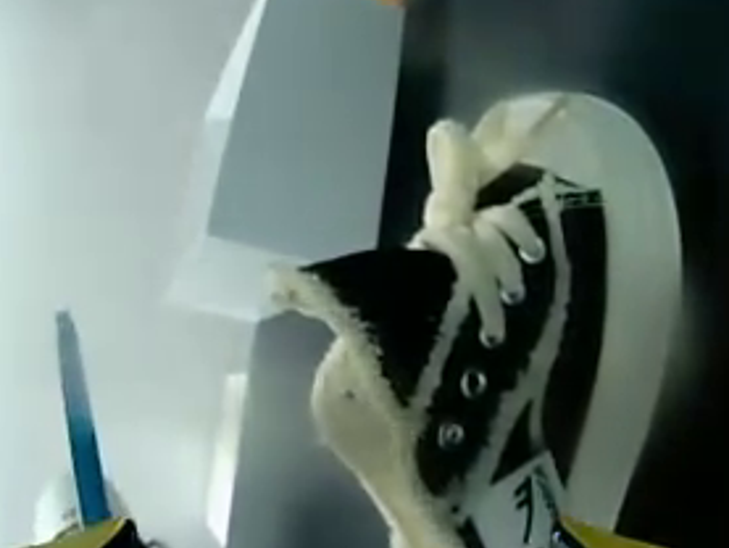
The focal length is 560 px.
**Question:** Where along the depth axis is the black shoe located at (498, 414), counting from the camera? [cm] Roughly is fine. Reply in plain English.
**Answer:** Seen from the camera, the black shoe located at (498, 414) lies at a depth of 17cm.

**Question:** depth check: point (361, 3) beyond point (493, 222)? (yes/no)
**Answer:** Yes

**Question:** Is point (388, 193) nearer than 30cm to the camera or not? (yes/no)
**Answer:** No

**Question:** Under 39cm from the camera, point (572, 459)? (yes/no)
**Answer:** Yes

**Question:** What depth would a depth sensor at the camera report for point (22, 335)? [cm] Roughly is fine. Reply in plain English.
**Answer:** In camera coordinates, point (22, 335) has a depth of 132cm.

